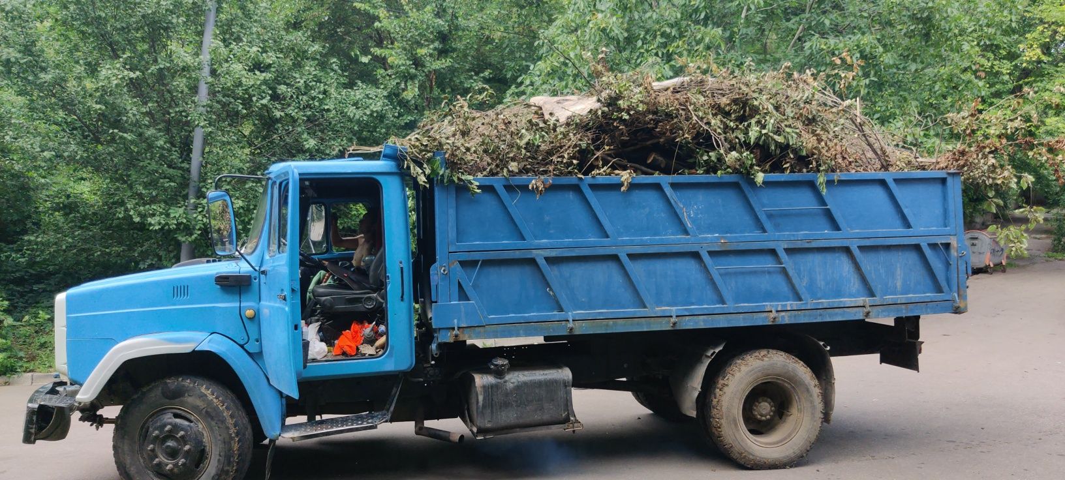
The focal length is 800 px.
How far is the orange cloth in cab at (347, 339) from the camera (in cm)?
567.6
